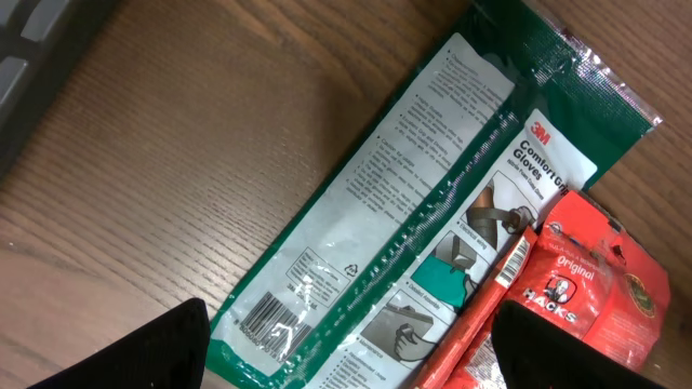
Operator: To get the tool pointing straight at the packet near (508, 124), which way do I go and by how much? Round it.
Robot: right by 4 inches, up by 1 inch
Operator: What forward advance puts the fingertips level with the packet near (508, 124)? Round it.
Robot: 6 inches
